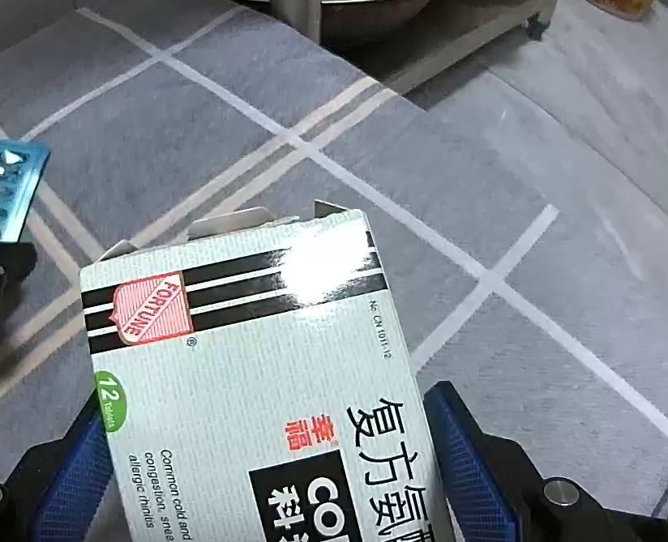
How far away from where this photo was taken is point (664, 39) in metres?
0.809

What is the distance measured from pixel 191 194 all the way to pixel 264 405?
0.167 metres

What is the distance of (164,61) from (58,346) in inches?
7.71

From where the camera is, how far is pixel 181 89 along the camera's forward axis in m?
0.276

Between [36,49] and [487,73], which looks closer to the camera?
[36,49]

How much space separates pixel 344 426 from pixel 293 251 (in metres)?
0.038

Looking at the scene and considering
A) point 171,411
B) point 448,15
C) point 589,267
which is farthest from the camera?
point 448,15

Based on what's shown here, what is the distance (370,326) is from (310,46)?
25.0cm

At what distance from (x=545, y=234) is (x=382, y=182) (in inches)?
3.48

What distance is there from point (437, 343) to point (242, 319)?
126 mm

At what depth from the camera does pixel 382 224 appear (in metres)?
0.237

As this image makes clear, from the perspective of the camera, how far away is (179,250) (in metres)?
0.103

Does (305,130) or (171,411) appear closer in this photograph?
(171,411)

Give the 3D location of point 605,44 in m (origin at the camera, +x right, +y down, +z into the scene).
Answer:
(0.509, -0.407, 0.750)

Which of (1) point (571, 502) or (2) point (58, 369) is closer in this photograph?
(1) point (571, 502)

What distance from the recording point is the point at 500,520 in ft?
0.241

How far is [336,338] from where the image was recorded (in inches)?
4.05

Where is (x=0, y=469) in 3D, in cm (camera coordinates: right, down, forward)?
(-13.8, 8.5, 16.3)

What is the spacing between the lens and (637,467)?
0.593 ft

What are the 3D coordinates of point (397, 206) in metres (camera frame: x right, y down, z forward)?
(0.031, -0.032, 0.243)

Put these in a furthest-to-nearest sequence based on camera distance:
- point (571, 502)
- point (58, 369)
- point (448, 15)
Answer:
point (448, 15), point (58, 369), point (571, 502)

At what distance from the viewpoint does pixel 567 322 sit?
215 millimetres

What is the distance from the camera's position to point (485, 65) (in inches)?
26.42
